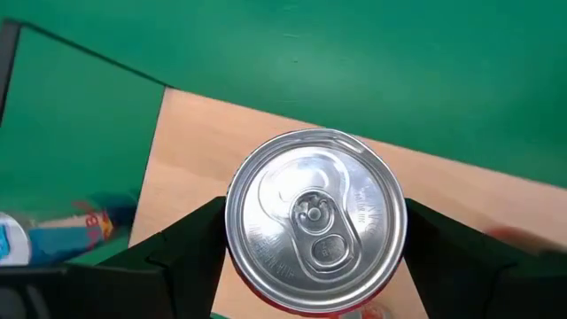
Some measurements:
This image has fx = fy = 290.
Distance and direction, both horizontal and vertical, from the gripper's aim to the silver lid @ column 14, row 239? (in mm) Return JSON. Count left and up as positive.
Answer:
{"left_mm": 196, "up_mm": -63}
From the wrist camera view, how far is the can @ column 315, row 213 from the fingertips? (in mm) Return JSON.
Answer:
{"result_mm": 23}
